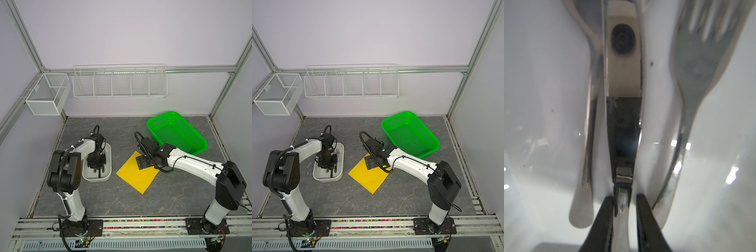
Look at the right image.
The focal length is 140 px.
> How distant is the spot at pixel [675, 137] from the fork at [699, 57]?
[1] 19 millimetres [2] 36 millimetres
2
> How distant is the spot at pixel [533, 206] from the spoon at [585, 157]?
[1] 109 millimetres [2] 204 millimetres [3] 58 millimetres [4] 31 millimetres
3
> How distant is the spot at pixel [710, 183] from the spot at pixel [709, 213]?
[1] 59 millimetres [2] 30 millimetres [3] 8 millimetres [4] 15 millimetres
2
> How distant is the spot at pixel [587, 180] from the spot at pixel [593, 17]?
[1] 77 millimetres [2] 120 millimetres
1
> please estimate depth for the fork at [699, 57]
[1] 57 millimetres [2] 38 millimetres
1
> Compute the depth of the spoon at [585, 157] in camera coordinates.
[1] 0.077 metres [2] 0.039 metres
1
